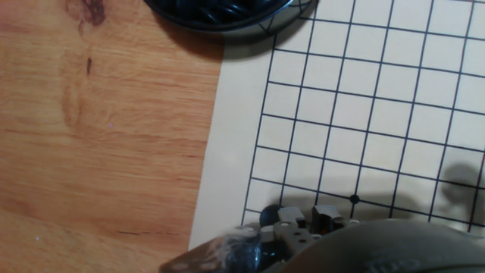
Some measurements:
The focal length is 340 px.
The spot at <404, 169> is 0.0cm above the work surface.
